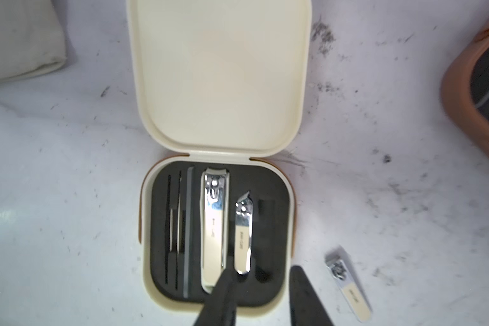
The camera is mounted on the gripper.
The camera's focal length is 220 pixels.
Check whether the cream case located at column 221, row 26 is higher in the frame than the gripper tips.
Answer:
Yes.
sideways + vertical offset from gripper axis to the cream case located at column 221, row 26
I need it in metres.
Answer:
The in-plane displacement from the gripper axis to the cream case located at column 221, row 26 amounts to 0.026 m left and 0.096 m up.
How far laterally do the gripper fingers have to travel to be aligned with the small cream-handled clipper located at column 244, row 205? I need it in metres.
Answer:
Roughly 0.013 m left for the small cream-handled clipper located at column 244, row 205.
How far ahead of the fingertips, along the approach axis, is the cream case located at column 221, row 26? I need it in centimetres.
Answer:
About 9.0 cm along the axis.
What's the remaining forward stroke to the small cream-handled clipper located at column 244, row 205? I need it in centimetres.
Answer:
About 6.1 cm.
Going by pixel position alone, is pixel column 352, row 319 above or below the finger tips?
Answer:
In the picture, pixel column 352, row 319 is below the finger tips.
